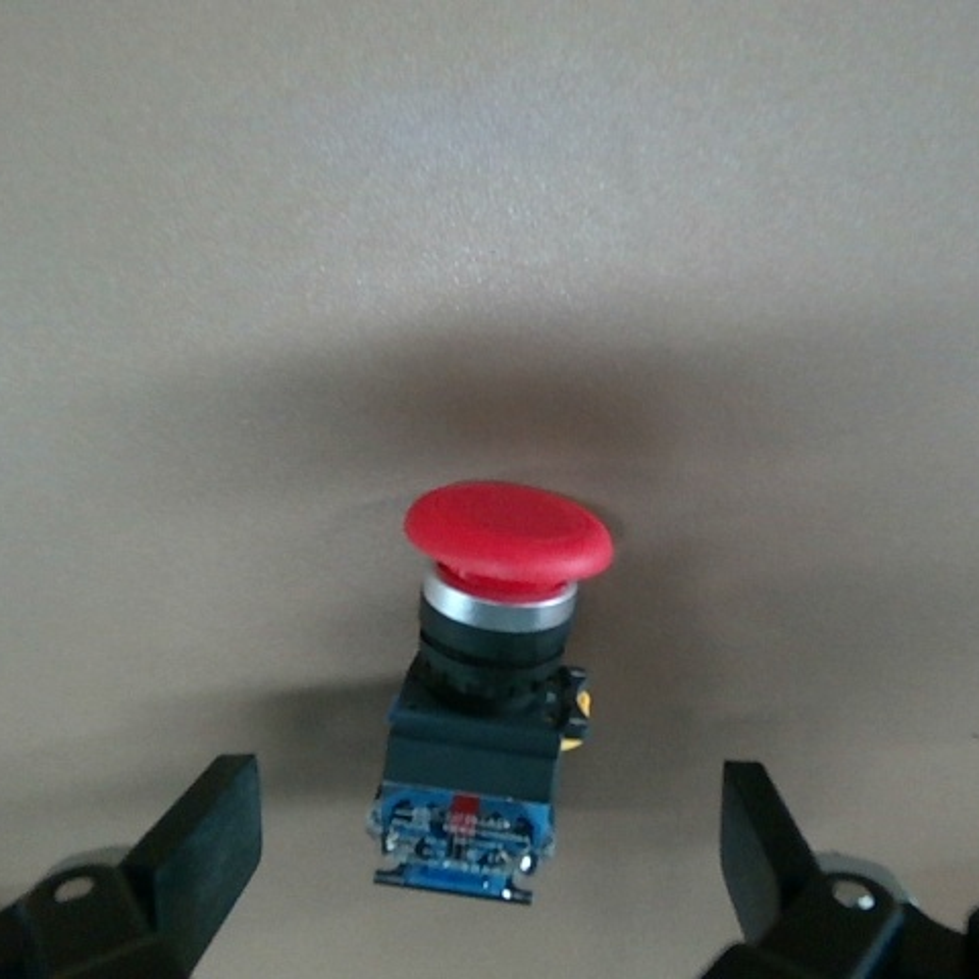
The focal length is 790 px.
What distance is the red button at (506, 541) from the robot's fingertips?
5.4 centimetres
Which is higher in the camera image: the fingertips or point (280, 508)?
point (280, 508)
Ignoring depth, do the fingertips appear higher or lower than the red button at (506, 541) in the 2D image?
lower
